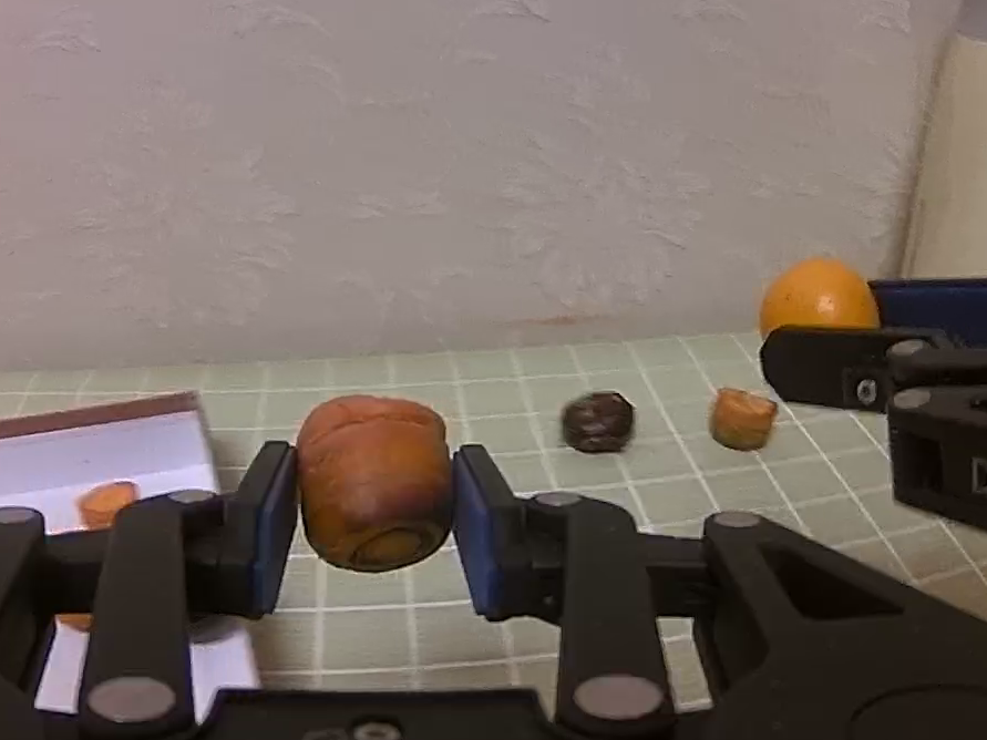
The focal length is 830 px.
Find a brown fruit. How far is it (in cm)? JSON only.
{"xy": [373, 478], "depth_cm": 14.0}
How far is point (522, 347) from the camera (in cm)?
55.1
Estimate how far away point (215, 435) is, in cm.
44.6
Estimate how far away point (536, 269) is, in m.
0.53
